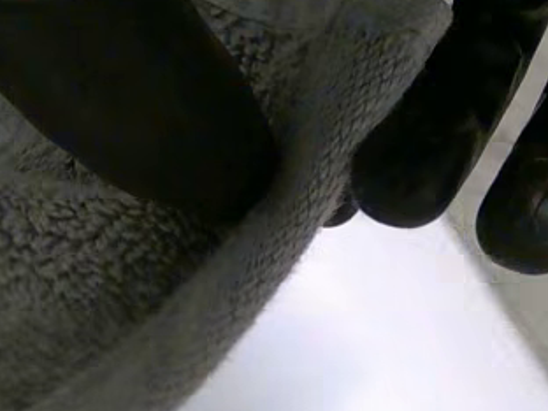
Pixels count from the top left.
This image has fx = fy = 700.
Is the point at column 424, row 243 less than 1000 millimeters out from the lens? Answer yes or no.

Yes

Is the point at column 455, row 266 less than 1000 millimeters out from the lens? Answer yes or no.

Yes

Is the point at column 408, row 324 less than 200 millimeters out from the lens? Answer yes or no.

No

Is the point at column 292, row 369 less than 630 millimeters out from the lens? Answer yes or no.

Yes

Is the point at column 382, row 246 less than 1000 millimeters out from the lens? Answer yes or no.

Yes

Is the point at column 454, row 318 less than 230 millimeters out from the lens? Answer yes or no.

No

